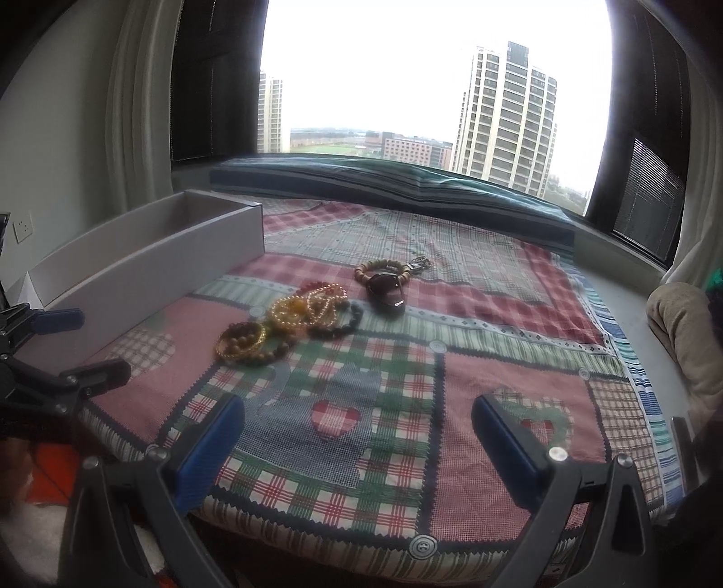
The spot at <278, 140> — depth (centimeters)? The spot at <278, 140> is at a depth of 84.7 centimeters.
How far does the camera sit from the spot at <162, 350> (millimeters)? The estimated depth of the spot at <162, 350> from the camera is 288 millimeters.
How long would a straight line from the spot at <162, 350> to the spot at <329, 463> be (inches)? The distance separating the spot at <162, 350> and the spot at <329, 463> is roughly 9.8 inches.
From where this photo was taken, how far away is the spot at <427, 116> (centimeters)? Relative to the camera, the spot at <427, 116> sits at a depth of 71.5 centimeters.
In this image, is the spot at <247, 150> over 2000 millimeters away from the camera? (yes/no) No
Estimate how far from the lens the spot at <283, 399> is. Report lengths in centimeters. The distance from the camera to the spot at <283, 399> is 26.2 centimeters.
